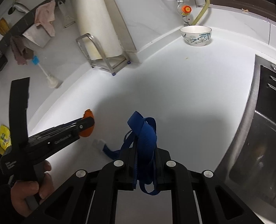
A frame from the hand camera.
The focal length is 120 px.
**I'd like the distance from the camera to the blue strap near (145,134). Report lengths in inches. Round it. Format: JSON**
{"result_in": 4}

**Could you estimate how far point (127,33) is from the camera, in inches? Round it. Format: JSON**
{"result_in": 12}

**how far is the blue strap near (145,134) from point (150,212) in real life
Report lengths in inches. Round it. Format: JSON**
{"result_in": 5}

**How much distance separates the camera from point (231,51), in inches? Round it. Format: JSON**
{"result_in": 11}

